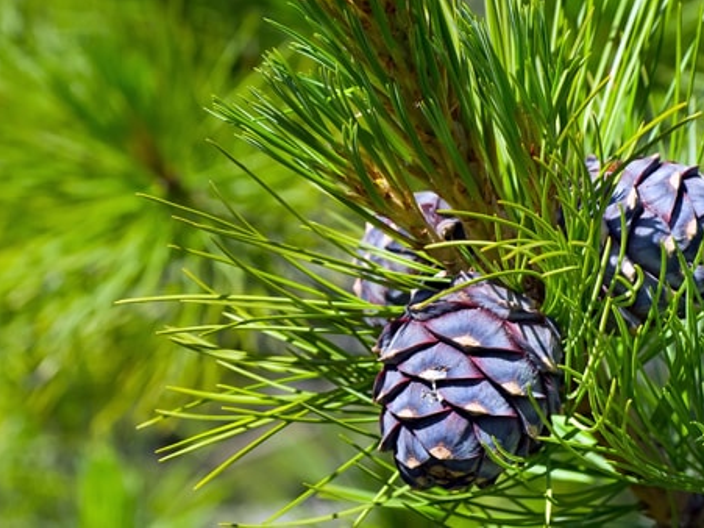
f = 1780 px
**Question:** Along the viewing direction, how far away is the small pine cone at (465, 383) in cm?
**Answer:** 49.5

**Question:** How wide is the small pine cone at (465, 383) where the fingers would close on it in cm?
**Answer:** 5.1

